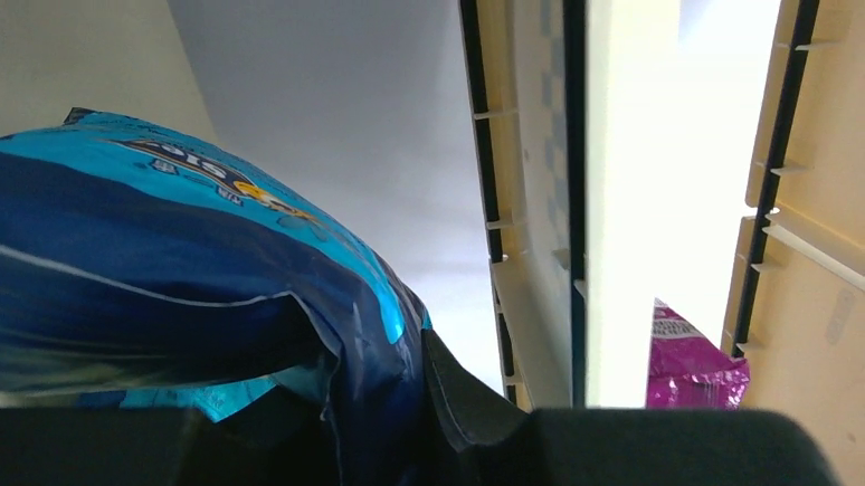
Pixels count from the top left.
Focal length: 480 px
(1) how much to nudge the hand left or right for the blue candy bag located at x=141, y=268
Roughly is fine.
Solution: It's 0.04m left.
